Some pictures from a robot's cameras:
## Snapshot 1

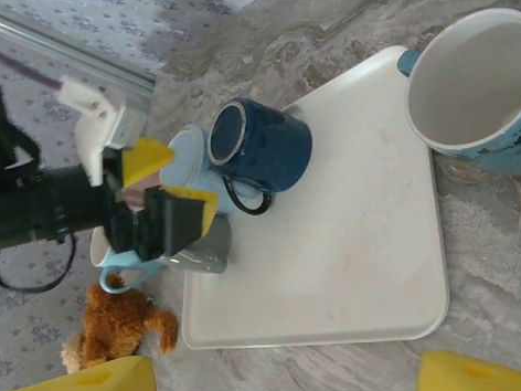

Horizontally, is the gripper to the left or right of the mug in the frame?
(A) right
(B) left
(B)
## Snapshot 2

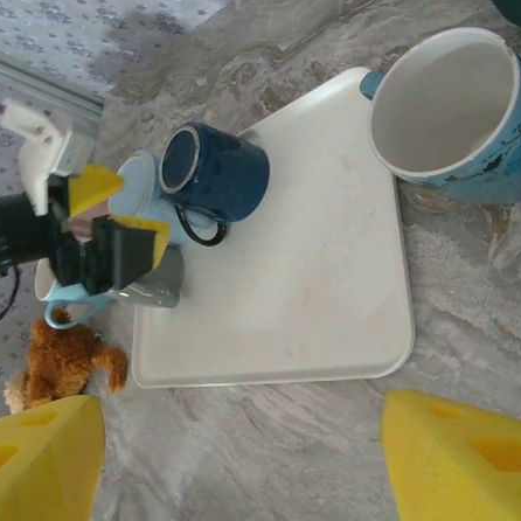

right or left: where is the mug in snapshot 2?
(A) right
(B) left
(A)
